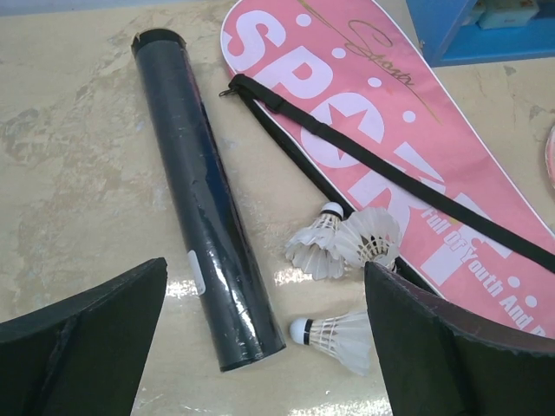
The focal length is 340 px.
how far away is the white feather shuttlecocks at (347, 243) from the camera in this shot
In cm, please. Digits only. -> 33.7
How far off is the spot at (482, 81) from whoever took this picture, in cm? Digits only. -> 46.7
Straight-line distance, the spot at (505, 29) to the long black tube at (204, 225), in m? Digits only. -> 0.508
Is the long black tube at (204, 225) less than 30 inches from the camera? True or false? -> true
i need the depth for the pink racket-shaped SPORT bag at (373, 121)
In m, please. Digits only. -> 0.413
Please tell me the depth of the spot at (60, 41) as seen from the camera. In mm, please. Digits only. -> 472
